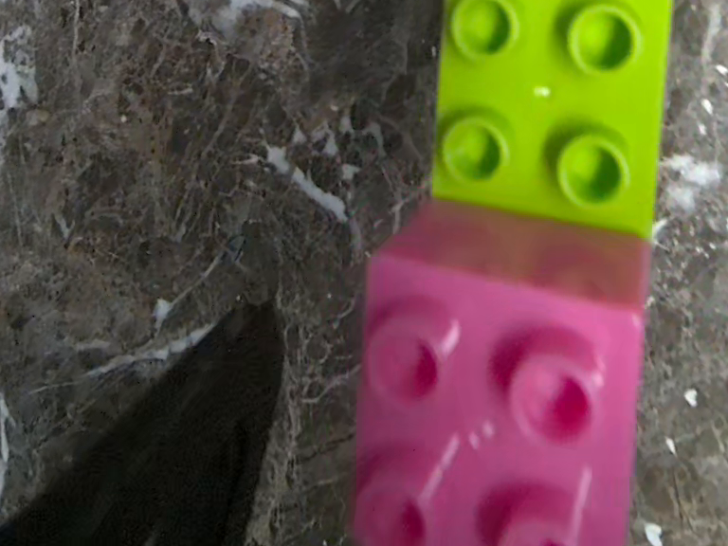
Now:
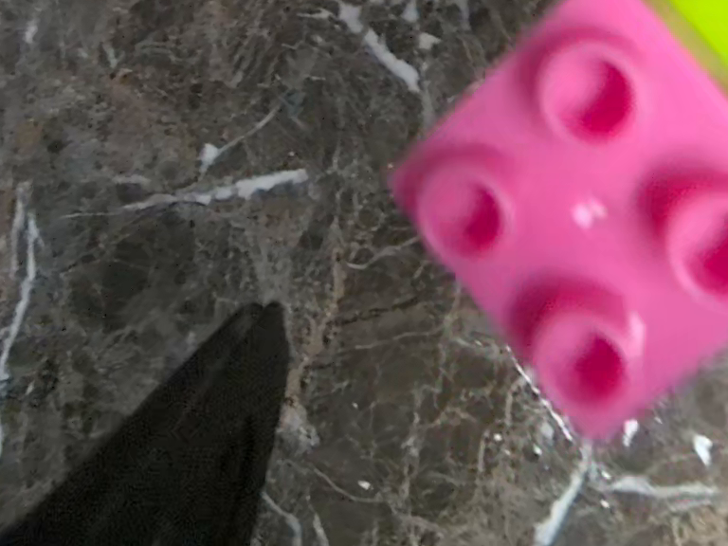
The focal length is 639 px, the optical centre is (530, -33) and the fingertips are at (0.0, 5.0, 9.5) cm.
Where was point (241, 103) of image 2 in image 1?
[187, 255]
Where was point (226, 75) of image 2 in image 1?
[170, 230]
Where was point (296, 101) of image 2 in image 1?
[236, 246]
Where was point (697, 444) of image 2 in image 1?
[648, 532]
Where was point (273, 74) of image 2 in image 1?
[213, 223]
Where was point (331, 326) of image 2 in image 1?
[293, 465]
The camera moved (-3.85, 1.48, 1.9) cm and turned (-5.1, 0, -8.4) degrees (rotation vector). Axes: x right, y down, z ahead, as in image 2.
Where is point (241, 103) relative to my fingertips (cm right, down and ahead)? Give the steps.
In image 1: (187, 255)
Lens distortion: small
Corrected for the turn = (187, 255) rotated by (5.1, 0, 8.4) degrees = (165, 139)
Parallax in x = 165 - 241 = -76 px
Pixels from centre = 165 - 530 = -365 px
Depth = (focal length × move right - pixels from centre × move ahead) / parallax = (639 × (-3.85) - (-365) × 1.9) / (-76) = (-2460.15 - (-693.5)) / (-76) = -1766.65 / (-76) = 23.2 cm
Right of the camera ≈ -10.5 cm
Down from the camera ≈ 4.7 cm
From the fingertips = (right, down, depth) - fingertips = (-10.5, 4.7, 23.2) - (0.0, 5.0, 9.5) = (-10.5, -0.3, 13.7) cm
Would closing now pinch that exact spot? no
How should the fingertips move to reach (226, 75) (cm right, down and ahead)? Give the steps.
In image 1: (170, 230)
Lens distortion: small
Corrected for the turn = (170, 230) rotated by (5.1, 0, 8.4) degrees = (151, 113)
Parallax in x = 151 - 226 = -75 px
Pixels from centre = 151 - 530 = -379 px
Depth = (focal length × move right - pixels from centre × move ahead) / parallax = (639 × (-3.85) - (-379) × 1.9) / (-75) = (-2460.15 - (-720.1)) / (-75) = -1740.05 / (-75) = 23.2 cm
Right of the camera ≈ -11.0 cm
Down from the camera ≈ 3.7 cm
From the fingertips = (right, down, depth) - fingertips = (-11.0, 3.7, 23.2) - (0.0, 5.0, 9.5) = (-11.0, -1.3, 13.7) cm
Would closing now pinch that exact spot? no
